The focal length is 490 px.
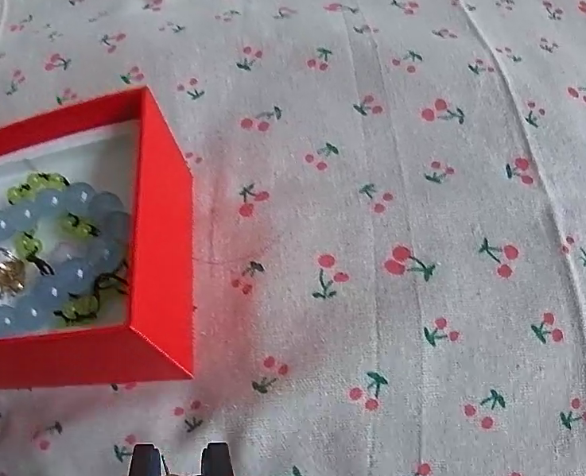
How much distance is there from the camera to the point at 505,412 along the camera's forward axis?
5.64 inches

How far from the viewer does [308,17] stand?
239 millimetres

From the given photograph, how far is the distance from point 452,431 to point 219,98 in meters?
0.172

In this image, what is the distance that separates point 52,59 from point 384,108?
0.187 meters

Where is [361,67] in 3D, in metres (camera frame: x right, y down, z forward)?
(0.034, -0.080, 0.218)

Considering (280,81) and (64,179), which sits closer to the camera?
(64,179)

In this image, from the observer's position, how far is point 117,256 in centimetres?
14.5

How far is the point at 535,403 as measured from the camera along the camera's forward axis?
0.143 m

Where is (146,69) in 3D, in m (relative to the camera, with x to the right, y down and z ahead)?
(-0.070, -0.089, 0.233)

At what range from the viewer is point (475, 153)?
19.2 centimetres

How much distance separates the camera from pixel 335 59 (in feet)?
0.730

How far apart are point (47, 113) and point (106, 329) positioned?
0.323 ft

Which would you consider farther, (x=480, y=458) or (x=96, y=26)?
(x=96, y=26)

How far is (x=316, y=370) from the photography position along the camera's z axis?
0.155 m

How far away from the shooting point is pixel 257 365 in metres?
0.161

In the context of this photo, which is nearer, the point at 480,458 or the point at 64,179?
the point at 480,458

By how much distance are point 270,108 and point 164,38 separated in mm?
76

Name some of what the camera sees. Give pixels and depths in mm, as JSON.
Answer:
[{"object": "red box", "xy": [7, 362], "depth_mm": 134}]
